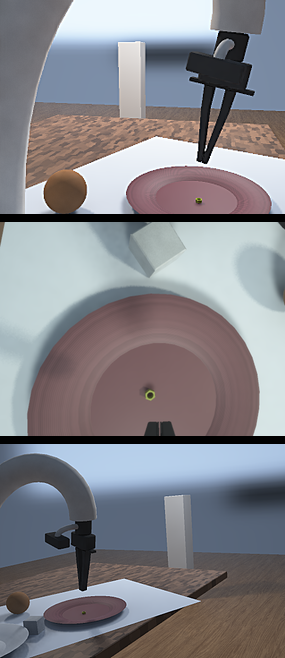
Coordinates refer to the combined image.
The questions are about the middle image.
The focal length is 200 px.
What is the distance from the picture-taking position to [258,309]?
0.754 feet

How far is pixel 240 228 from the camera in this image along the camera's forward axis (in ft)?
0.729

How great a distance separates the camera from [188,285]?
218 mm

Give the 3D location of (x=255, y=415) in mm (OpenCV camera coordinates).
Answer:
(132, 101, 220)

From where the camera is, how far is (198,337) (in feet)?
0.696

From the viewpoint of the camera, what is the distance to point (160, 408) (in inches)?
8.55

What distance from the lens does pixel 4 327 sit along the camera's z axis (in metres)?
0.201

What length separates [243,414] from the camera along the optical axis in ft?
0.723

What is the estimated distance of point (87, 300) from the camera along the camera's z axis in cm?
20.8

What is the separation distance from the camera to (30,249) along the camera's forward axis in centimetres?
20.0
